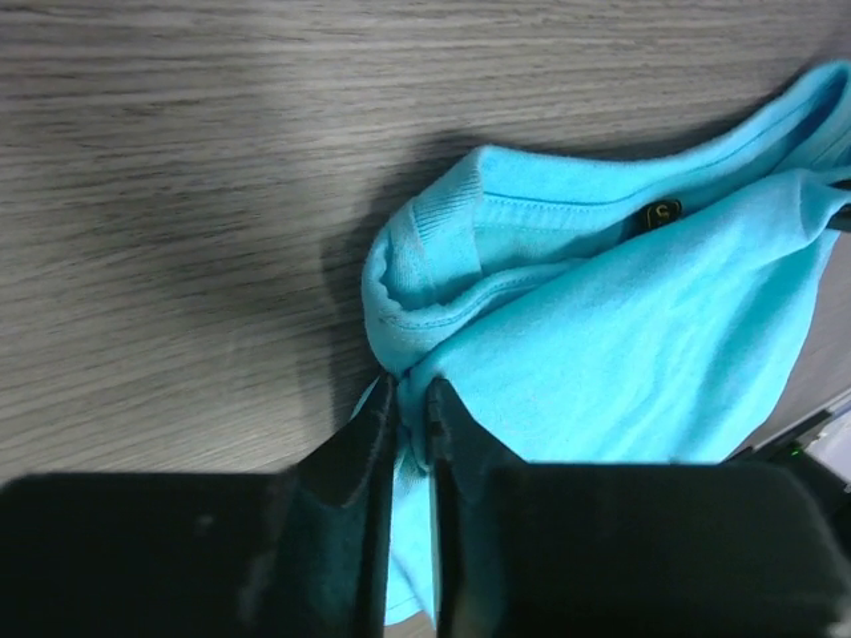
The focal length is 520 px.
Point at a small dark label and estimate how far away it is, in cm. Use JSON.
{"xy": [662, 212], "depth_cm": 17.7}
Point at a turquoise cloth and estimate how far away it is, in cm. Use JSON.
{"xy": [599, 339], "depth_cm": 17.7}
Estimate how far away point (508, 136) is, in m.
0.133
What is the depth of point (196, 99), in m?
0.091
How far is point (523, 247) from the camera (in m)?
0.155
